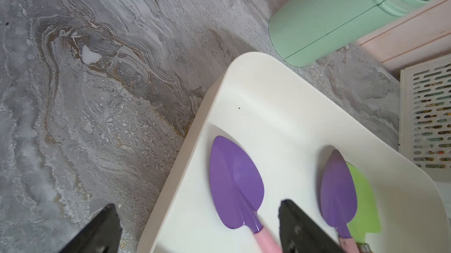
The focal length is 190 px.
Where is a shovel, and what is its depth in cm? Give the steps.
Position in the image: (236, 179)
Edge pixels: (216, 211), (263, 198)
Span in pixels = sqrt((263 - 216)^2 + (211 - 198)^2) = 49 px
Actual span: about 5.9 cm
Depth = focal length * actual span / span in pixels = 190 * 5.9 / 49 = 22.9 cm
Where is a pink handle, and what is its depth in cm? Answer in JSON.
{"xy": [270, 248], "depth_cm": 22.0}
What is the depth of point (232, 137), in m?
0.247
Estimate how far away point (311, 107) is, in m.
0.237
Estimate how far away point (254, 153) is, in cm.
25.1
